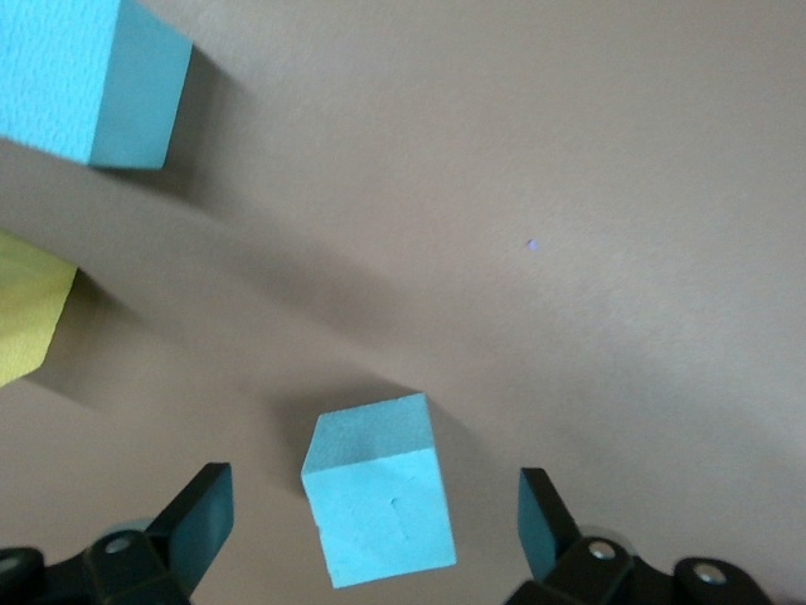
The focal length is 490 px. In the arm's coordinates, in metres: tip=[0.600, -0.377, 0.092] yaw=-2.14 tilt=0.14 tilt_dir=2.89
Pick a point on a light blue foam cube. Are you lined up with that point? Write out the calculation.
Light blue foam cube: at (370, 472)
Going straight down, the gripper lands at: (379, 384)
Error right in the picture ≈ -0.003 m
Error up in the picture ≈ -0.017 m
Picture right, in the arm's axes = (cos(yaw), sin(yaw)) = (cos(-2.14), sin(-2.14)) = (-0.539, -0.842)
Picture up, in the arm's axes = (-sin(yaw), cos(yaw)) = (0.842, -0.539)
Move = error right · picture right + error up · picture up = -0.003 · (-0.539, -0.842) + (-0.017) · (0.842, -0.539) = (-0.013, 0.012) m
New position = tip + move = (0.600, -0.377) + (-0.013, 0.012) = (0.587, -0.365) m
Length of the move = √((-0.013)² + 0.012²) = 0.018 m
Lined up (within 0.02 m)? 0.018 < 0.02, so yes
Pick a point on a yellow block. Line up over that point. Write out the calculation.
Yellow block: at (34, 277)
Going straight down, the gripper lands at: (379, 384)
Error right in the picture ≈ -0.148 m
Error up in the picture ≈ 0.066 m
Picture right, in the arm's axes = (cos(yaw), sin(yaw)) = (cos(-2.14), sin(-2.14)) = (-0.539, -0.842)
Picture up, in the arm's axes = (-sin(yaw), cos(yaw)) = (0.842, -0.539)
Move = error right · picture right + error up · picture up = -0.148 · (-0.539, -0.842) + 0.066 · (0.842, -0.539) = (0.135, 0.089) m
New position = tip + move = (0.600, -0.377) + (0.135, 0.089) = (0.735, -0.288) m
Length of the move = √(0.135² + 0.089²) = 0.162 m
Lined up already (within 0.02 m)? 0.162 ≥ 0.02, so no
